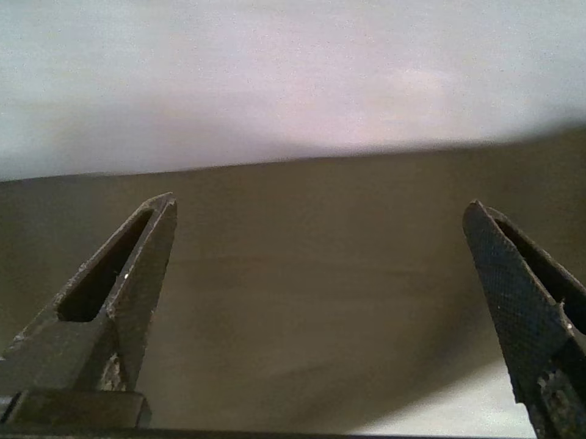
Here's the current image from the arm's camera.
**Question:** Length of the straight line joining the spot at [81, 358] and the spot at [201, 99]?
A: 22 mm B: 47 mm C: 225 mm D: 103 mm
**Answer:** C

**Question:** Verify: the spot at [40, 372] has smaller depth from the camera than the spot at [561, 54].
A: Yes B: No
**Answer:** A

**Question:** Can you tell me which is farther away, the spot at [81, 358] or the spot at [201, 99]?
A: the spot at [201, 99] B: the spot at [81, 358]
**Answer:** A

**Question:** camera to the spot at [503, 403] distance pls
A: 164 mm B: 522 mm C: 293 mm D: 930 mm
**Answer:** C

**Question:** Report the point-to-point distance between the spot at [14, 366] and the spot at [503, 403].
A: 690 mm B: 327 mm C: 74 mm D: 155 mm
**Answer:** B

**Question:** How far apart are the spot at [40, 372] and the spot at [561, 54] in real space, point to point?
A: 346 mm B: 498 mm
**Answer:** A

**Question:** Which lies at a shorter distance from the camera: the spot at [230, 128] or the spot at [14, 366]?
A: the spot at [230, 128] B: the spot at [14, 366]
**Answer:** B

